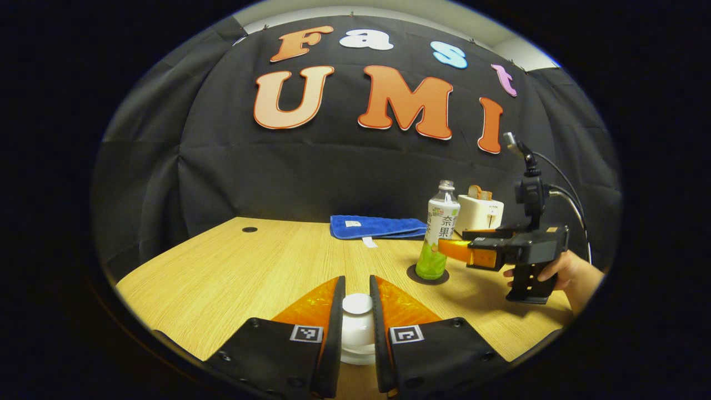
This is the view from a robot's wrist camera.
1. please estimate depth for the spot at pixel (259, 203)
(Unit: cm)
About 61.9 centimeters from the camera.
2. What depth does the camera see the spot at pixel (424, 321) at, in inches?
That's 3.0 inches.
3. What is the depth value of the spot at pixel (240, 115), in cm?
49.6 centimeters, roughly.
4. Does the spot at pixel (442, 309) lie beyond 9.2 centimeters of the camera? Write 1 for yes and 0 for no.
1
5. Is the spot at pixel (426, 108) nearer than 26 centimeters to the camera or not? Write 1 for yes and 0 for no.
0
